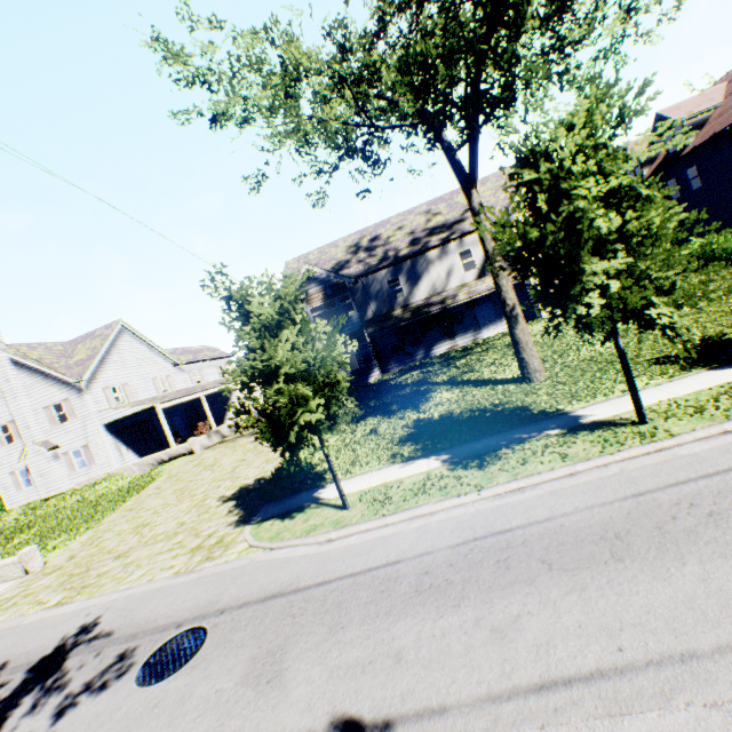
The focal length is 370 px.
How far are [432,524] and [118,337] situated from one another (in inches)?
1245

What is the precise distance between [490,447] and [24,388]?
106 feet

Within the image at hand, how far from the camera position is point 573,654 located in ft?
12.5

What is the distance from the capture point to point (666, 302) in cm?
701

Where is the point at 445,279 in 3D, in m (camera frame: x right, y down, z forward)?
(5.33, -5.79, 24.53)

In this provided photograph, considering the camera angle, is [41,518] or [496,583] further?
[41,518]

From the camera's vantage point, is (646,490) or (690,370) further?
(690,370)

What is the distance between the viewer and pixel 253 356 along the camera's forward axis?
25.0 ft

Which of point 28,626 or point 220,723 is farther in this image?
point 28,626

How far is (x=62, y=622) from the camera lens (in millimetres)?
8859

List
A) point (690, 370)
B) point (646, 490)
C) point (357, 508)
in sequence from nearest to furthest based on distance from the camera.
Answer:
1. point (646, 490)
2. point (357, 508)
3. point (690, 370)

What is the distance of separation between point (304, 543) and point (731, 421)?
29.1 ft

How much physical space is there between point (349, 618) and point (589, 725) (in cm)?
329

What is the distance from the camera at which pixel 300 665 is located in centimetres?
499

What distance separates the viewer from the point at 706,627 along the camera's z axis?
3.62 meters

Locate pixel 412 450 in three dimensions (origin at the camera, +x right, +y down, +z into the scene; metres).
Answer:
(1.50, 2.72, 11.84)

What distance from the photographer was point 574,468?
7234 mm

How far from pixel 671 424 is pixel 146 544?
15282mm

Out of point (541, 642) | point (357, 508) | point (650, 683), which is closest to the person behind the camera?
point (650, 683)

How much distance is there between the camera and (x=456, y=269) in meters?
24.4

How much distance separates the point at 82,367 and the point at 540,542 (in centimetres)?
3090

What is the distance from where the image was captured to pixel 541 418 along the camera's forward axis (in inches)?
414

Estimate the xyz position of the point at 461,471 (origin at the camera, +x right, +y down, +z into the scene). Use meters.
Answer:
(2.32, 2.57, 8.88)
